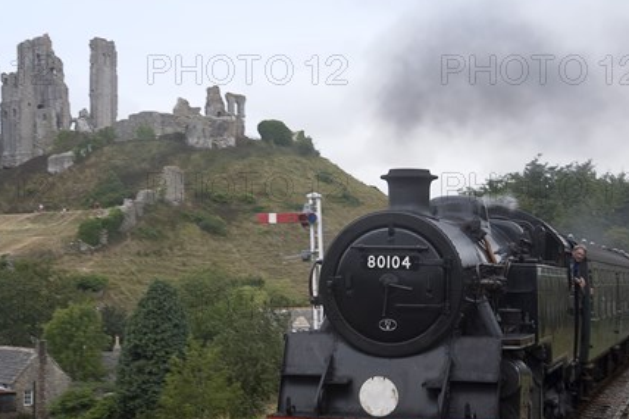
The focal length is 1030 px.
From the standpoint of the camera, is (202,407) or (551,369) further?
(202,407)

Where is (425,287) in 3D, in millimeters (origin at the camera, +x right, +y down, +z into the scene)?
(1063, 747, 9921)

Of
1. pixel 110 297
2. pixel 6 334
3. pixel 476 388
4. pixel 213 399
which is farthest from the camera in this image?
pixel 110 297

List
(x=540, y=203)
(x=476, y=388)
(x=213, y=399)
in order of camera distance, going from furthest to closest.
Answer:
1. (x=540, y=203)
2. (x=213, y=399)
3. (x=476, y=388)

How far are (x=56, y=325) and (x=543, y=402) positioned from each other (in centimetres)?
4922

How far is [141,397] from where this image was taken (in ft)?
134

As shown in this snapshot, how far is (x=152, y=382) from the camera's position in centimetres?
4109

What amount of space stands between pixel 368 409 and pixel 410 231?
1.79m

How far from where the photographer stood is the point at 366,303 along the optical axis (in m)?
10.1

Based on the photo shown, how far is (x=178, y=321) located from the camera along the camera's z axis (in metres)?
44.3

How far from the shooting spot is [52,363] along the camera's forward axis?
5041 centimetres

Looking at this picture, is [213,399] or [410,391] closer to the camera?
[410,391]

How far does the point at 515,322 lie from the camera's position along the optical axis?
10914 millimetres

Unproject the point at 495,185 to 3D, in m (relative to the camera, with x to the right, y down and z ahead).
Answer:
(9.95, -1.28, 56.96)

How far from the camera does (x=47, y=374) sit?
163 feet

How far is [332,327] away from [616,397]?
37.1 ft

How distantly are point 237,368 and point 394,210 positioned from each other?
20.9 meters

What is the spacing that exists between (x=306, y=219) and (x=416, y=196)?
11.8 m

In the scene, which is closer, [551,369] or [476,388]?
[476,388]

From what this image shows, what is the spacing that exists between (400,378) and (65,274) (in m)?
72.1

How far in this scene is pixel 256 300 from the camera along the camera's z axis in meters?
60.1

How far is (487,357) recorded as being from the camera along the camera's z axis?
9.57 m

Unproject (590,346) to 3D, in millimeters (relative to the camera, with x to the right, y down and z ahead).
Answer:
(4092, 2032, 15423)
